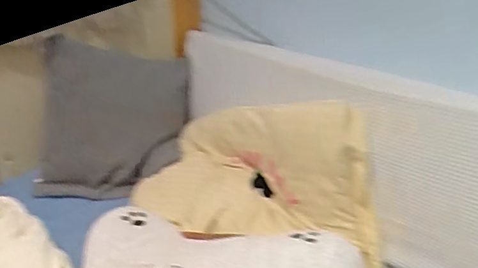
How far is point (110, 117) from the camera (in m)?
1.01
